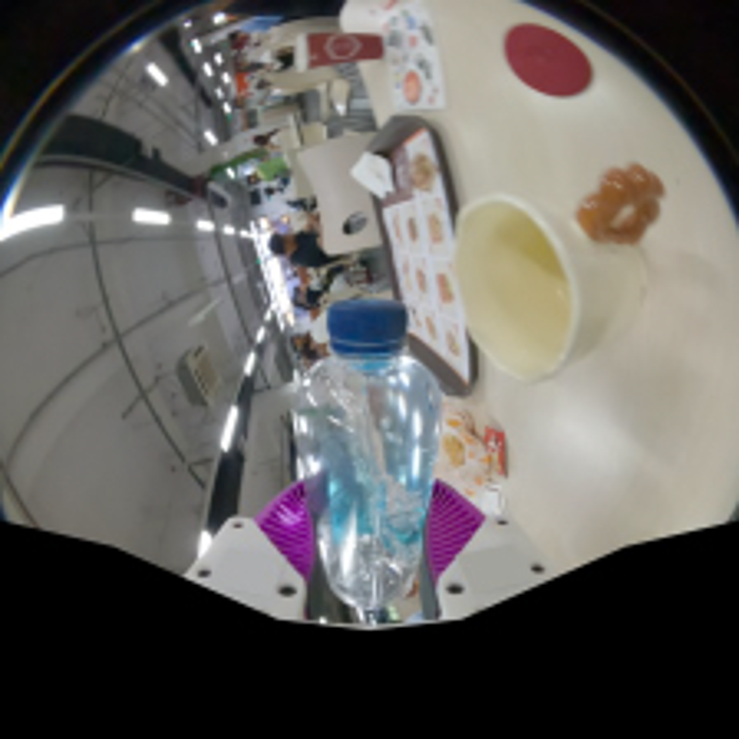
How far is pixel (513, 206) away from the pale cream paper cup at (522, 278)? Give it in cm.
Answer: 6.4 centimetres
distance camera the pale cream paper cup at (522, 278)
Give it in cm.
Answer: The camera is 14.6 centimetres from the pale cream paper cup at (522, 278).
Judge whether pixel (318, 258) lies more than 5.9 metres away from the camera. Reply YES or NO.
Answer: NO
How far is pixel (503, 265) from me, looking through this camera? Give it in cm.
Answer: Approximately 14.5 centimetres.
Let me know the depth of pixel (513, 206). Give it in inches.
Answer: Depth: 3.6 inches.
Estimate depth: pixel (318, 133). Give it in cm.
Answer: That's 200.8 centimetres.
